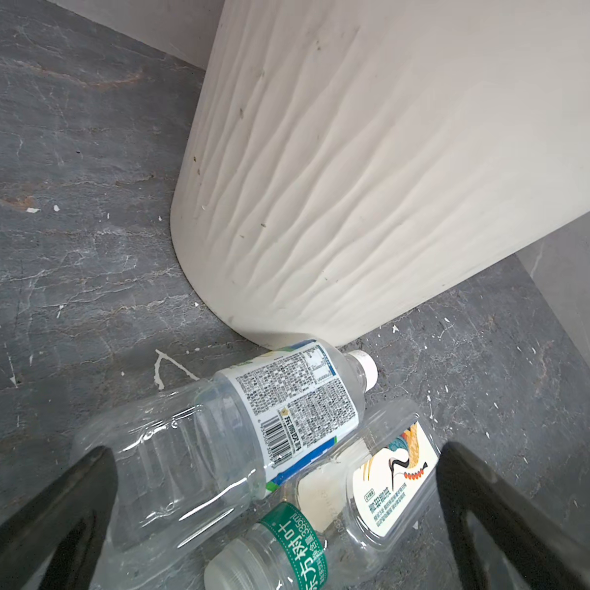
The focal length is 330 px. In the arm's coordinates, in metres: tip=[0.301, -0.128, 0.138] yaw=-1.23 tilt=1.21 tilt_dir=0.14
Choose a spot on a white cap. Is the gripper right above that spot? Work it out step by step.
White cap: at (365, 359)
Where the gripper would land: (202, 505)
Offset right in the picture ≈ 0.118 m
Offset up in the picture ≈ 0.094 m
Picture right, in the arm's axes = (cos(yaw), sin(yaw)) = (cos(-1.23), sin(-1.23)) = (0.334, -0.942)
Picture up, in the arm's axes = (-sin(yaw), cos(yaw)) = (0.942, 0.334)
Move = offset right * picture right + offset up * picture up = 0.118 * (0.334, -0.942) + 0.094 * (0.942, 0.334) = (0.128, -0.080) m
New position = tip + move = (0.301, -0.128) + (0.128, -0.080) = (0.429, -0.208) m
Length of the move = sqrt(0.128^2 + (-0.080)^2) = 0.151 m
Lined up (within 0.02 m)? 0.151 >= 0.02, so no
